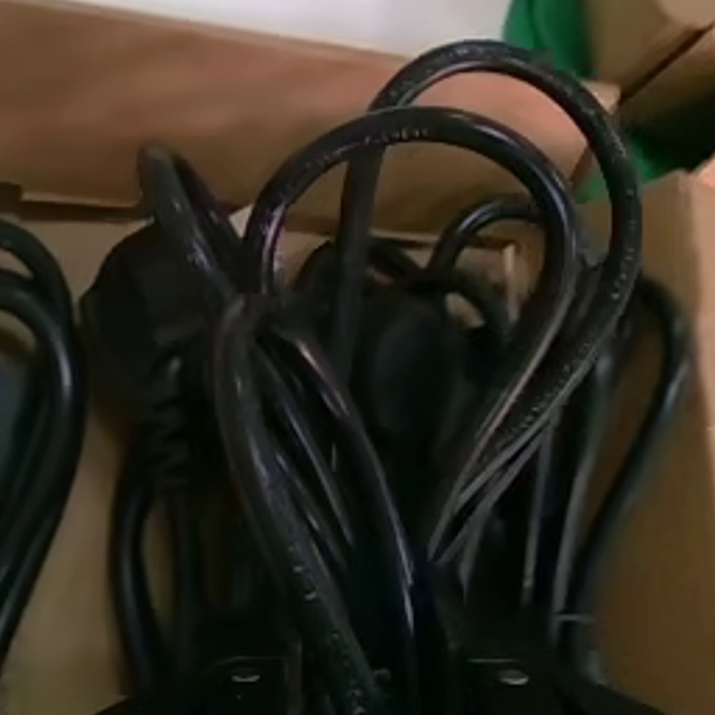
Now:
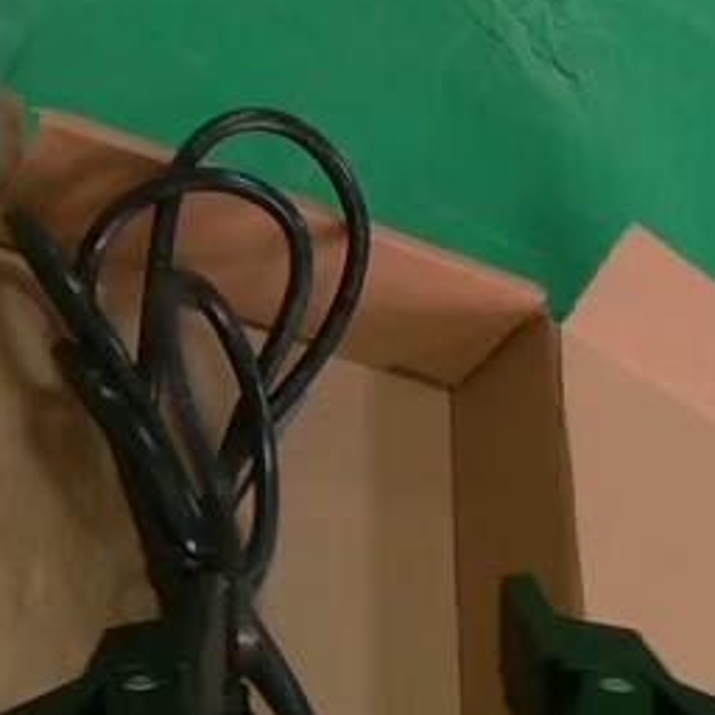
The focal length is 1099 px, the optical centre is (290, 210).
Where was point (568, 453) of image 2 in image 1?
out of view
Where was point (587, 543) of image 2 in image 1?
out of view
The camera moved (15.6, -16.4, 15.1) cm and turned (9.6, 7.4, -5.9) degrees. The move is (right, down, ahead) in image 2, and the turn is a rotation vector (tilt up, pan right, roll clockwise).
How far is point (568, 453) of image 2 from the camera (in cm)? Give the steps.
Match in image 1: out of view, so can't triangulate
Depth by eye ≈ 33.2 cm
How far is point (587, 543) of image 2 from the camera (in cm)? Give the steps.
Match in image 1: out of view, so can't triangulate
Depth by eye ≈ 32.1 cm
